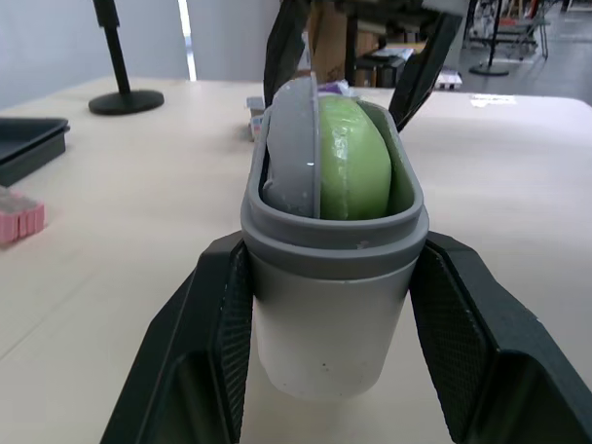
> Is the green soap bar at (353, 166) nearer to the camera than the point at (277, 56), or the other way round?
green soap bar at (353, 166)
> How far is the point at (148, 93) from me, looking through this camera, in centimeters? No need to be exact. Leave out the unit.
56
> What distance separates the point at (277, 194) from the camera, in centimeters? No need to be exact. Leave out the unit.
8
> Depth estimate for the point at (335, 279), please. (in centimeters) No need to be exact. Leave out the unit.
7
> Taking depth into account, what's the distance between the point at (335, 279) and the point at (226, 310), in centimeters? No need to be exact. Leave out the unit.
2
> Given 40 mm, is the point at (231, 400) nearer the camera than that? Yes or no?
No.
